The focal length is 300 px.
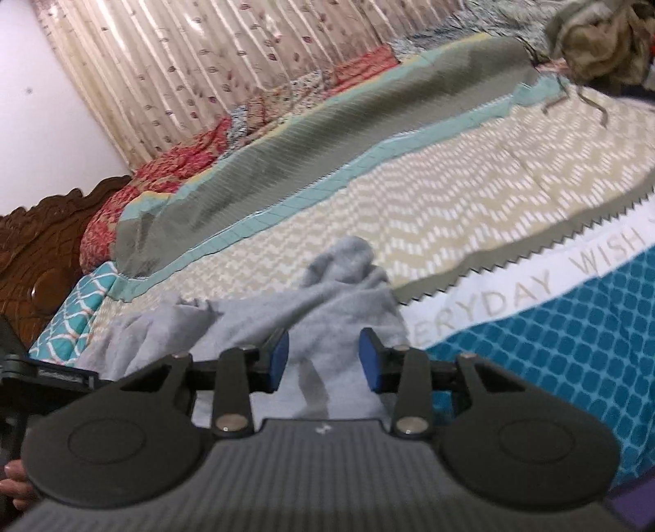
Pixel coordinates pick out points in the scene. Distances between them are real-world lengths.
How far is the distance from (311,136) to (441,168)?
0.38 meters

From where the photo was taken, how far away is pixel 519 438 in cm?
4.4

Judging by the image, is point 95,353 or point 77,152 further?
point 77,152

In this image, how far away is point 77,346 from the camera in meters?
0.63

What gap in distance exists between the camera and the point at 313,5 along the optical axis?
960 millimetres

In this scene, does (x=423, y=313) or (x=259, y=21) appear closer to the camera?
(x=423, y=313)

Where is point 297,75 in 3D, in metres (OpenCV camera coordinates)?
(-0.109, -0.834, 1.178)

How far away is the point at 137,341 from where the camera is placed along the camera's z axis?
1.248ft

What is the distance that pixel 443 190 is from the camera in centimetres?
30.2

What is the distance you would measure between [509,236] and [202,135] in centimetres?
130.2

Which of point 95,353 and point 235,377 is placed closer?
point 235,377

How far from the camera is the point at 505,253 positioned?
190 mm

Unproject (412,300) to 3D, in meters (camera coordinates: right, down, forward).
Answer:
(0.065, 0.027, 0.213)

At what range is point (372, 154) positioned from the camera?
487 mm

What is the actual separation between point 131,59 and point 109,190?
0.72m

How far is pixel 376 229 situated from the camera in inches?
12.53

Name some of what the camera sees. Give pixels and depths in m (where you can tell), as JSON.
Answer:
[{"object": "lettered band", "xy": [532, 287]}, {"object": "curtain", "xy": [205, 61], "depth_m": 1.124}, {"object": "carved headboard", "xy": [37, 254]}]

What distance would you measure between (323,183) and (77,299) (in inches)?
35.46
